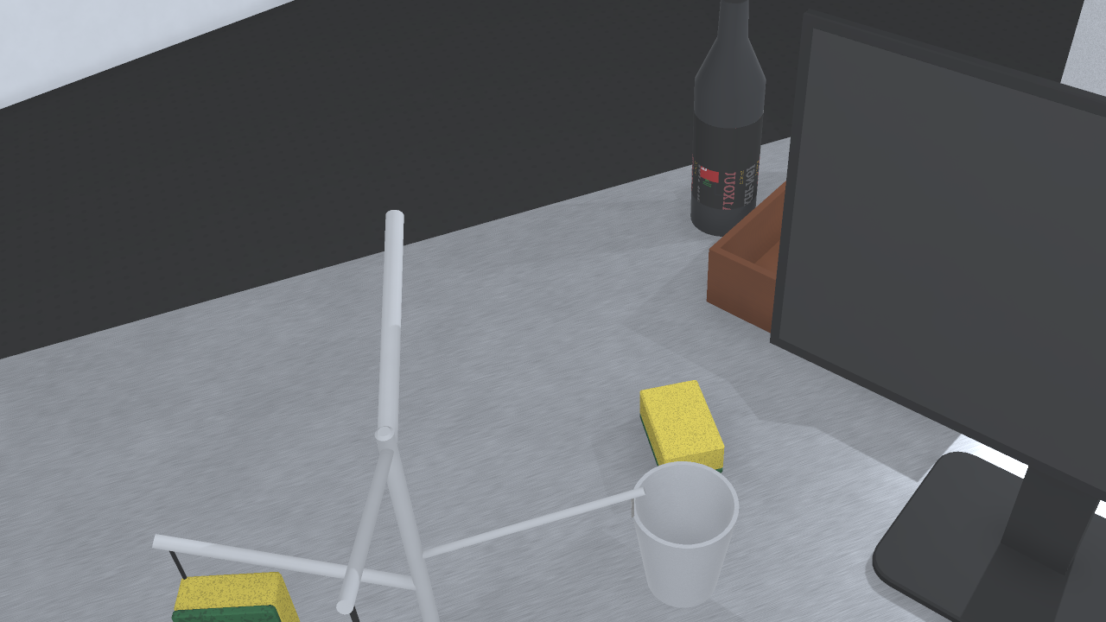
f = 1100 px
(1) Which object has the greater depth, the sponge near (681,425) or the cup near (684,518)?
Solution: The sponge.
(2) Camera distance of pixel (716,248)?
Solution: 115.9cm.
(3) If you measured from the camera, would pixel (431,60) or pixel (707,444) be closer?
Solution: Pixel (707,444).
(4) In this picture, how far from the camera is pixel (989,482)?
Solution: 99.8cm.
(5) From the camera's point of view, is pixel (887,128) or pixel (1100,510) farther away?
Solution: Pixel (1100,510).
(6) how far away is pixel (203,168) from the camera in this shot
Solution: 287.6cm.
